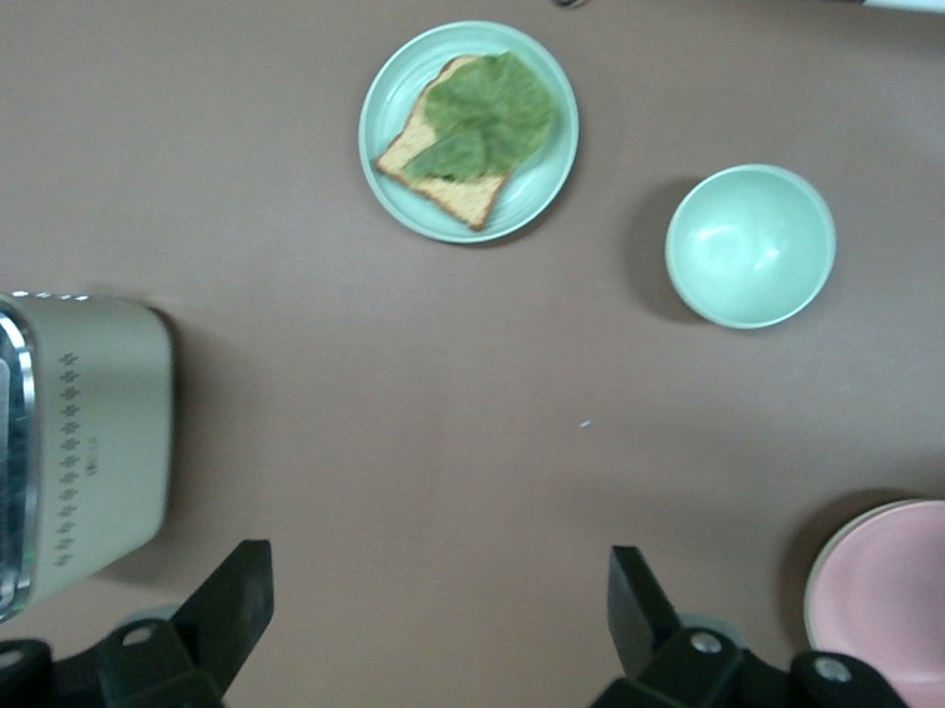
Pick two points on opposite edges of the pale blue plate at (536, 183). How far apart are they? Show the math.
Physical size ~ 20.2 cm
Edge pixels: (359, 132), (578, 132)
Size in pixels = 578 - 359 = 219 px
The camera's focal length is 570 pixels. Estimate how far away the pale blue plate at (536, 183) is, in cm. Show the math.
Distance = focal length * physical size / size in pixels = 570 * 20.2 / 219 = 52.6 cm
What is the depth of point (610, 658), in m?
0.553
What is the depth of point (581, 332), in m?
0.543
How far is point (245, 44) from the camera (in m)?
0.556
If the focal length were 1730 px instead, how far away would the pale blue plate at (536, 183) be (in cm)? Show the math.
Distance = focal length * physical size / size in pixels = 1730 * 20.2 / 219 = 159.6 cm
